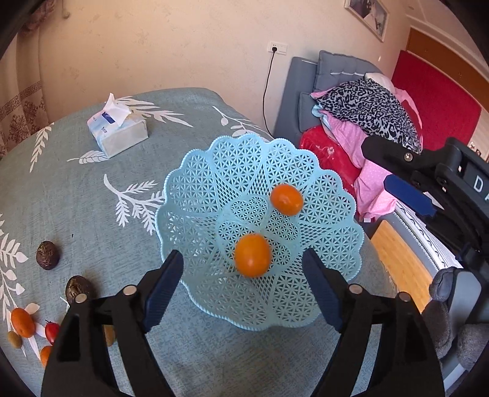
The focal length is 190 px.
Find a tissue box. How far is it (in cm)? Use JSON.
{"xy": [112, 142], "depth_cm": 25.0}
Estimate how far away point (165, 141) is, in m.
0.308
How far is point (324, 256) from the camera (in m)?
0.190
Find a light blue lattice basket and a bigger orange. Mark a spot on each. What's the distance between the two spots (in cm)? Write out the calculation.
Light blue lattice basket: pixel (218, 193), depth ≈ 23.7 cm
Bigger orange: pixel (252, 250), depth ≈ 16.9 cm
Difference in the image plane ≈ 6.8 cm
Depth difference = 23.7 - 16.9 = 6.8 cm
Distance = sqrt(difference in the image plane^2 + depth difference^2) = sqrt(6.8^2 + 6.8^2) = 9.6 cm
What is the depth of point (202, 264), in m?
0.176
